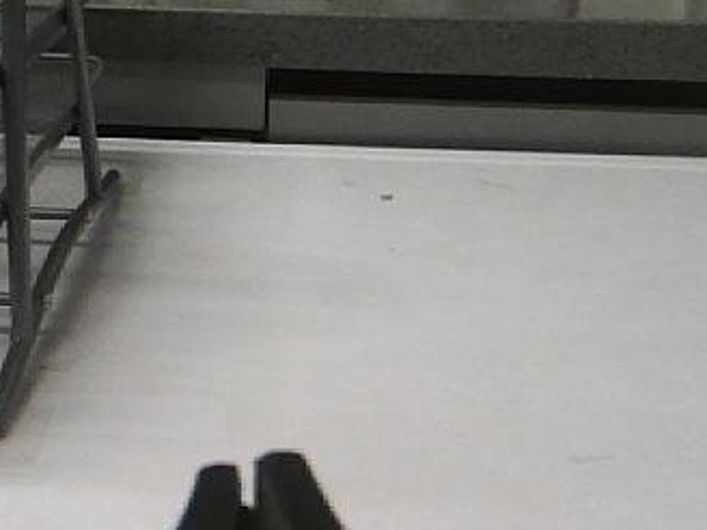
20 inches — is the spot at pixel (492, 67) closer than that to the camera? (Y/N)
N
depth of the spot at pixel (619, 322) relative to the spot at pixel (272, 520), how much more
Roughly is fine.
18 inches
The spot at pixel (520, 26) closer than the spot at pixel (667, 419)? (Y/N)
N
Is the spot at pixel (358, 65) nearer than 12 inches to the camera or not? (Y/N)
N
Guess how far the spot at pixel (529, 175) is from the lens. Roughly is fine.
28 inches
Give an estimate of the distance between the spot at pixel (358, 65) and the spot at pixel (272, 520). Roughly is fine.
25 inches
